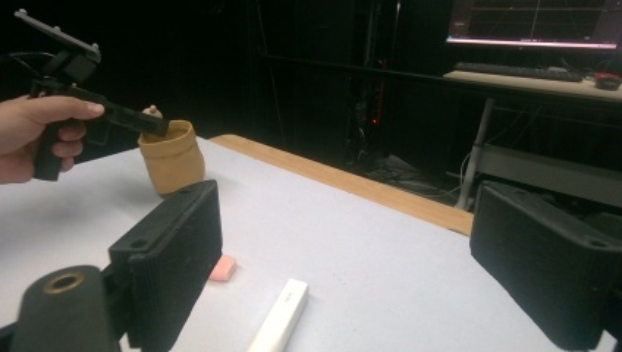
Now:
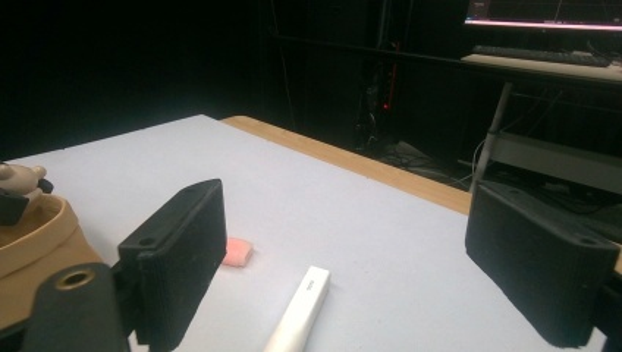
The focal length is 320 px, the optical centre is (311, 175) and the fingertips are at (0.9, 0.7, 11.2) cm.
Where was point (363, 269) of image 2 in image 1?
[341, 280]
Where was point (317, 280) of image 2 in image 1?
[295, 292]
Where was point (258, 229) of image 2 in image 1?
[242, 245]
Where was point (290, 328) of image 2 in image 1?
[268, 338]
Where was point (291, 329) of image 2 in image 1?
[268, 339]
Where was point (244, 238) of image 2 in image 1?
[228, 253]
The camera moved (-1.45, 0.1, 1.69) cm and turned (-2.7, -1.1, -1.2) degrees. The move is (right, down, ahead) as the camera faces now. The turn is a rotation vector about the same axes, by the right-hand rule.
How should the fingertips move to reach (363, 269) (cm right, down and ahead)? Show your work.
Same point in image 1: (341, 280)
Lens distortion: small
Without the rotation = (341, 280) rotated by (2.7, 1.1, 1.2) degrees = (345, 264)
Shift in x = 345 - 363 = -18 px
Pixels from centre = 345 - 311 = 34 px
Depth = (focal length * move right - pixels from centre * move ahead) / shift = (320 * (-1.45) - 34 * 1.69) / (-18) = (-464 - 57.46) / (-18) = -521.46 / (-18) = 29.0 cm
Right of the camera = (x - centre x) * depth / focal length = (363 - 311) * 29.0 / 320 = 4.7 cm
Down from the camera = (y - centre y) * depth / focal length = (269 - 175) * 29.0 / 320 = 8.5 cm
From the fingertips = (right, down, depth) - fingertips = (4.7, 8.5, 29.0) - (0.9, 0.7, 11.2) = (3.8, 7.8, 17.8) cm
Between the fingers? no
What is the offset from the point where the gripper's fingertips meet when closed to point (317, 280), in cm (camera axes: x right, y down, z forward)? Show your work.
Same point in image 1: (295, 292)
Lens distortion: small
Without the rotation = (295, 292) rotated by (2.7, 1.1, 1.2) degrees = (299, 275)
Shift in x = 299 - 317 = -18 px
Pixels from centre = 299 - 311 = -12 px
Depth = (focal length * move right - pixels from centre * move ahead) / shift = (320 * (-1.45) - (-12) * 1.69) / (-18) = (-464 - (-20.28)) / (-18) = -443.72 / (-18) = 24.7 cm
Right of the camera = (x - centre x) * depth / focal length = (317 - 311) * 24.7 / 320 = 0.5 cm
Down from the camera = (y - centre y) * depth / focal length = (280 - 175) * 24.7 / 320 = 8.1 cm
From the fingertips = (right, down, depth) - fingertips = (0.5, 8.1, 24.7) - (0.9, 0.7, 11.2) = (-0.4, 7.4, 13.5) cm
Between the fingers? no
